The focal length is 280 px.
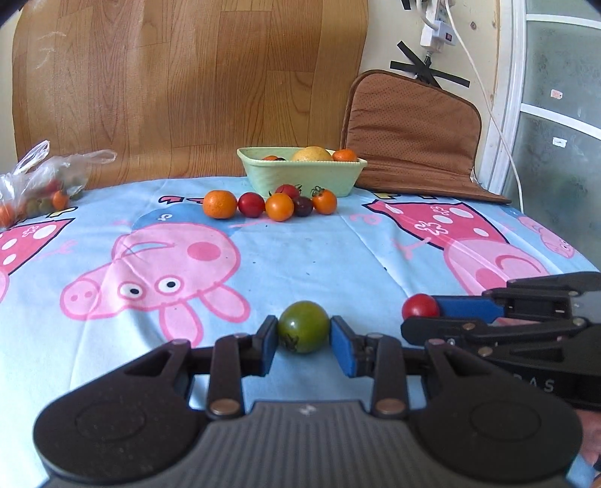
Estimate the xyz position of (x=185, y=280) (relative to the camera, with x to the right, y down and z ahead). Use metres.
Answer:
(-0.094, 0.017, 0.201)

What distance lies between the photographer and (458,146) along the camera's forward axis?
1.902 ft

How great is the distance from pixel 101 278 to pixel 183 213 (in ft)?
0.457

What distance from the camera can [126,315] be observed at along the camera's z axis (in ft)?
0.513

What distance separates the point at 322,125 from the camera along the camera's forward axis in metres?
0.515

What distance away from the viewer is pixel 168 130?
44.1 cm

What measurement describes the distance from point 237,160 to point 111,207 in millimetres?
256

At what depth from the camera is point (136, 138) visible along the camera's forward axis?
0.429 m

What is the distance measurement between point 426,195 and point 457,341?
375 millimetres

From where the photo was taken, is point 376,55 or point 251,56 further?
point 376,55

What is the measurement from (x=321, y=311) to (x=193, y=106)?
0.466 m

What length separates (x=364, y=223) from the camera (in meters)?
0.314

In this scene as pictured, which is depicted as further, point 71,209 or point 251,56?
point 251,56

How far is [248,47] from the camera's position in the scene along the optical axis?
379 millimetres

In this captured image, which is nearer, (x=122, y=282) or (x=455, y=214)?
(x=122, y=282)

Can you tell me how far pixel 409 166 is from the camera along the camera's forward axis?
1.872 feet

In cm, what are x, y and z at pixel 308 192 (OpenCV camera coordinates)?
(0.2, -8.8, 36.9)

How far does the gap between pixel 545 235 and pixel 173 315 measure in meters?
0.558

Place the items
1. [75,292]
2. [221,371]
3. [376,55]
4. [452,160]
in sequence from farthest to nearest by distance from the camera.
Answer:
[452,160]
[376,55]
[75,292]
[221,371]

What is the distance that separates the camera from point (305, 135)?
521 millimetres

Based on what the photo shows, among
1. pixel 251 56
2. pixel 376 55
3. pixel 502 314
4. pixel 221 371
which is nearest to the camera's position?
pixel 221 371

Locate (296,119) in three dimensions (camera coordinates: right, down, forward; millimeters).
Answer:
(-21, -269, 496)

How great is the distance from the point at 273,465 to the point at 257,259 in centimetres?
20.0
